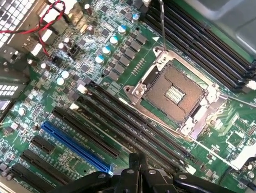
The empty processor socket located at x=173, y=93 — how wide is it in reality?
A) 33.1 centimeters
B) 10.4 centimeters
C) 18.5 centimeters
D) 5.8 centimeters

D

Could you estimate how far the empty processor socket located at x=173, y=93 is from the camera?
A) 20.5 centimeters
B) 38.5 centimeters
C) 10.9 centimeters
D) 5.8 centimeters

A

